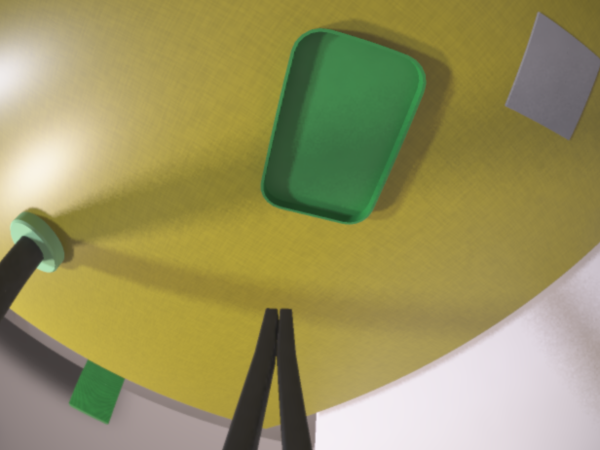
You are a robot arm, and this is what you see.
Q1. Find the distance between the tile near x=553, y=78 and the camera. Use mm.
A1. 158

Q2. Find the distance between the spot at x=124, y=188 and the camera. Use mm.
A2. 251

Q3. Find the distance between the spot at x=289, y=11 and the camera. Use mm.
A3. 161

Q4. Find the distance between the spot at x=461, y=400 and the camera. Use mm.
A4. 472

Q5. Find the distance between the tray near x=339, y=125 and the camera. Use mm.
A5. 204

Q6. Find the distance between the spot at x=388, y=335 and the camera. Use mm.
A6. 362

